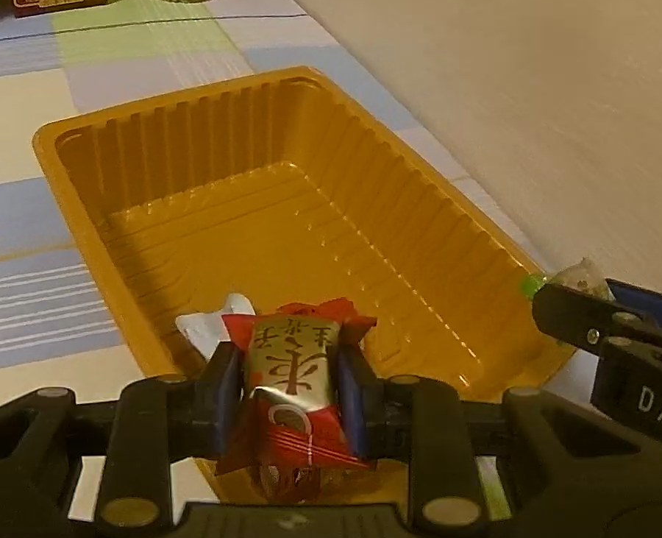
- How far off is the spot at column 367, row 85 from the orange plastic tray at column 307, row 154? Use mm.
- 158 millimetres
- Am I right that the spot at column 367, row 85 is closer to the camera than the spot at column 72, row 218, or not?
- No
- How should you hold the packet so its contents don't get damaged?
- Gently, without squeezing hard.
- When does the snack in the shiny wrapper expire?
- I can't tell from the photo.
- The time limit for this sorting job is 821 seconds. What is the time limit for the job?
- 821 seconds.
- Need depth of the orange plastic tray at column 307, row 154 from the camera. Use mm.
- The camera is 399 millimetres from the orange plastic tray at column 307, row 154.
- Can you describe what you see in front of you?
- My gripper is holding a small red and gold wrapped packet with dark characters printed on it. Below it is a ribbed orange-yellow plastic tray with a few other wrapped items at its near end. The tray rests on a checked cloth beside a plain, pale surface.
